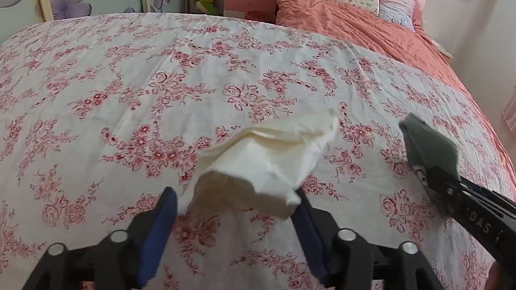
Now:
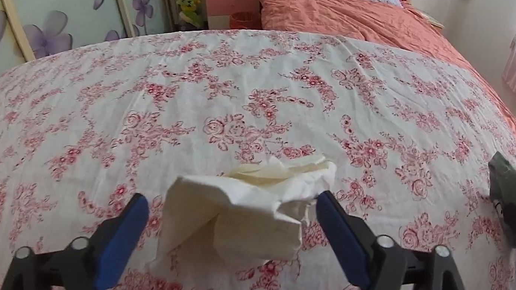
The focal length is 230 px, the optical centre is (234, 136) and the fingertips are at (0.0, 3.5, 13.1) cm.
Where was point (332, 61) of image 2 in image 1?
[337, 60]
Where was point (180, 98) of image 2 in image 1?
[203, 66]
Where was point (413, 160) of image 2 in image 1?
[397, 147]
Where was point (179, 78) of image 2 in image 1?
[204, 51]
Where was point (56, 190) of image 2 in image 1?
[78, 126]
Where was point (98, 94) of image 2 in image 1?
[127, 54]
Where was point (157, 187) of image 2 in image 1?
[179, 130]
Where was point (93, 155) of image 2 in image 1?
[119, 100]
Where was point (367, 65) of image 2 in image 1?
[368, 69]
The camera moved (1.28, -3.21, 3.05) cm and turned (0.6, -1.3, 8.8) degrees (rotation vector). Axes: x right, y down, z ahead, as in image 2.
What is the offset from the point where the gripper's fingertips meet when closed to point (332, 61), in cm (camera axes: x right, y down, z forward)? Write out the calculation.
Same point in image 1: (337, 60)
Lens distortion: too large to triangulate
Depth by eye: about 24.9 cm
Right of the camera: about 11.9 cm
Down from the camera: about -9.1 cm
Offset = (right, down, depth) - fingertips = (11.9, -9.1, 24.9) - (0.0, 3.5, 13.1) = (11.9, -12.6, 11.8) cm
Between the fingers? no
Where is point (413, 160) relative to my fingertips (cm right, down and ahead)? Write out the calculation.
Same point in image 1: (397, 147)
Lens distortion: too large to triangulate
Depth by eye: about 15.0 cm
Right of the camera: about 15.1 cm
Down from the camera: about 2.0 cm
Offset = (right, down, depth) - fingertips = (15.1, 2.0, 15.0) - (0.0, 3.5, 13.1) = (15.1, -1.5, 1.9) cm
Between the fingers? no
